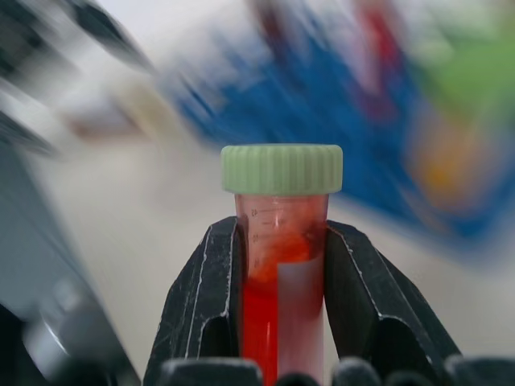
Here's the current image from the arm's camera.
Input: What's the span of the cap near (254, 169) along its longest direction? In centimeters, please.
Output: Roughly 3 cm
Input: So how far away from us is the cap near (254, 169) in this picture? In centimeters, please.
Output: Roughly 8 cm
